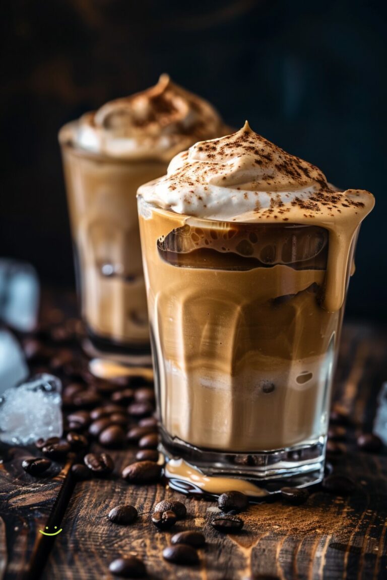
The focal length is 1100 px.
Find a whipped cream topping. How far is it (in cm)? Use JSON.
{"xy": [263, 197], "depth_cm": 40.7}
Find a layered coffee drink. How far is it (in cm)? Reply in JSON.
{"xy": [245, 306], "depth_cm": 41.2}
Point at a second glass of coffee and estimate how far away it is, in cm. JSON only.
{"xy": [112, 202], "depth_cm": 53.3}
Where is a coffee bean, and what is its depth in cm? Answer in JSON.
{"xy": [142, 472], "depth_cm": 44.6}
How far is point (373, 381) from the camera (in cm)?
55.5
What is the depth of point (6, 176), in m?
0.724
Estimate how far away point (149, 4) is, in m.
0.661
